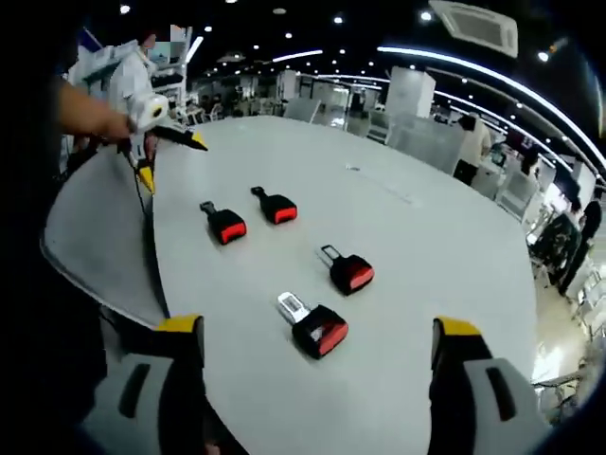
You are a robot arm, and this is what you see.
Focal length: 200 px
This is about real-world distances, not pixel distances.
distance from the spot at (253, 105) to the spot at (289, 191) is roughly 5.45 m
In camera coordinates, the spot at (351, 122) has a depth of 4.98 m.
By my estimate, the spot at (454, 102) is 3.81 m from the camera.
